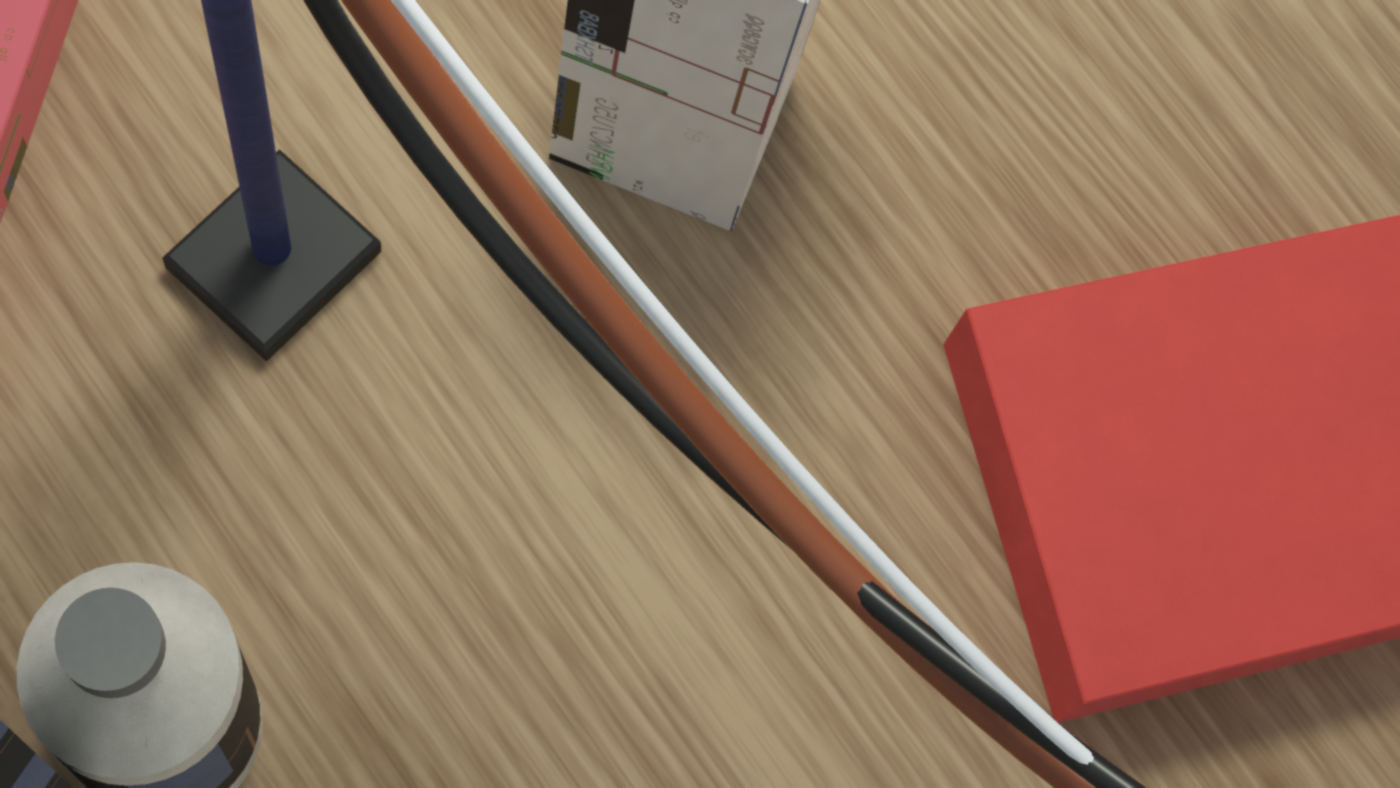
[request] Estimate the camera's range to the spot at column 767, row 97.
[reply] 31.9 in or so.
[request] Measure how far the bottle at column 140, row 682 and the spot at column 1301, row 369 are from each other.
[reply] It comes to 17.0 in.
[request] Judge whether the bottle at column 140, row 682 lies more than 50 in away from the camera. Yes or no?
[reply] No.
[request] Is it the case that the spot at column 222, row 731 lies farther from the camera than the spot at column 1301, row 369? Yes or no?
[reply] No.
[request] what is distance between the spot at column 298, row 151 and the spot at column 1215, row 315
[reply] About 13.6 in apart.
